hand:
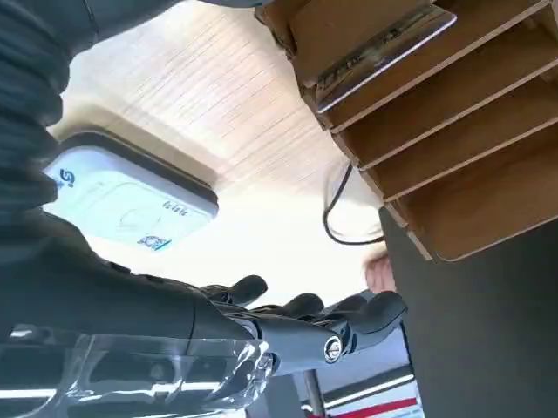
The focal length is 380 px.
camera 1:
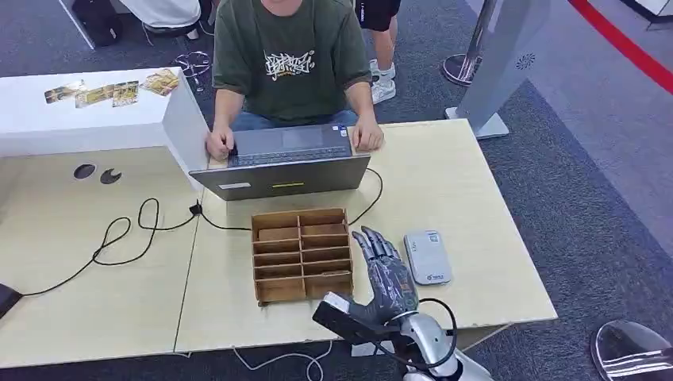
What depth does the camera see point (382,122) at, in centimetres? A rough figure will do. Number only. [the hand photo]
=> 20
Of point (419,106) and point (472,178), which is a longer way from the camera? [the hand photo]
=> point (472,178)
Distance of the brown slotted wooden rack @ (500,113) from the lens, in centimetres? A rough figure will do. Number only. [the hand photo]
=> 19
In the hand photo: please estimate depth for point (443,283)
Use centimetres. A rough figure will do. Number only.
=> 30
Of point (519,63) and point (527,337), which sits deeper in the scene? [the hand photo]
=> point (527,337)
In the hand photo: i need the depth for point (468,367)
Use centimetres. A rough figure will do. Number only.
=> 25
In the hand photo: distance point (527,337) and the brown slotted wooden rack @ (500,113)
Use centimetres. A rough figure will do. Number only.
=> 15
